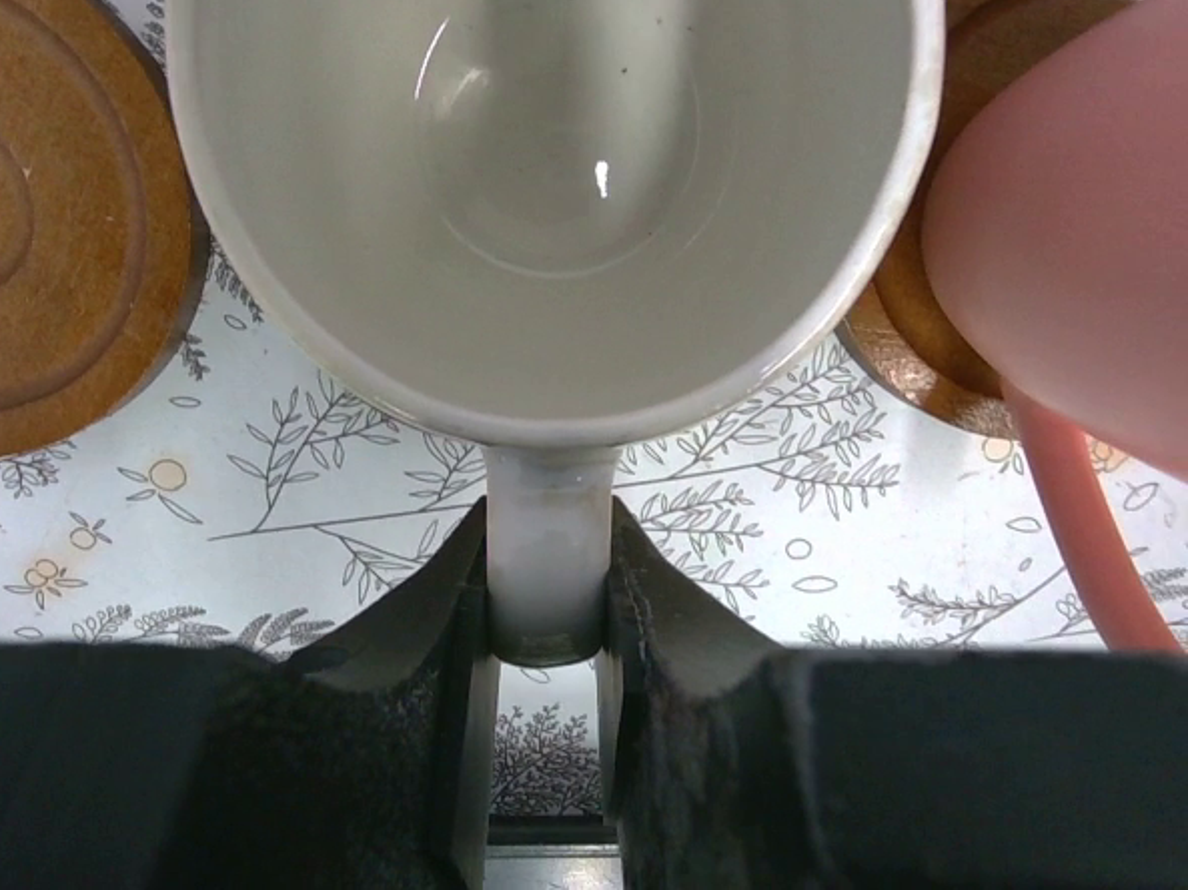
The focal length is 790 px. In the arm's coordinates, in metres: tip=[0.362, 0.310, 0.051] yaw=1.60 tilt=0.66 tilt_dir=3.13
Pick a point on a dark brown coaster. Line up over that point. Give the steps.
Dark brown coaster: pixel (7, 189)
Spot straight below the gripper: (550, 516)
Error right in the picture ≈ -0.114 m
Error up in the picture ≈ 0.062 m
Picture right, in the arm's axes = (cos(yaw), sin(yaw)) = (cos(1.60), sin(1.60)) = (-0.029, 1.000)
Picture up, in the arm's axes = (-sin(yaw), cos(yaw)) = (-1.000, -0.029)
Move = error right × picture right + error up × picture up = -0.114 × (-0.029, 1.000) + 0.062 × (-1.000, -0.029) = (-0.059, -0.116) m
Goal = tip + move = (0.362, 0.310) + (-0.059, -0.116) = (0.303, 0.194) m
Distance to move = √((-0.059)² + (-0.116)²) = 0.130 m
Lined up before moving (within 0.02 m)? 0.130 ≥ 0.02, so no
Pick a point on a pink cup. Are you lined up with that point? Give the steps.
Pink cup: pixel (1088, 229)
Spot straight below the gripper: (550, 516)
Error right in the picture ≈ 0.073 m
Error up in the picture ≈ 0.053 m
Picture right, in the arm's axes = (cos(yaw), sin(yaw)) = (cos(1.60), sin(1.60)) = (-0.029, 1.000)
Picture up, in the arm's axes = (-sin(yaw), cos(yaw)) = (-1.000, -0.029)
Move = error right × picture right + error up × picture up = 0.073 × (-0.029, 1.000) + 0.053 × (-1.000, -0.029) = (-0.055, 0.071) m
Goal = tip + move = (0.362, 0.310) + (-0.055, 0.071) = (0.307, 0.381) m
Distance to move = √((-0.055)² + 0.071²) = 0.090 m
Lined up (within 0.02 m)? 0.090 ≥ 0.02, so no
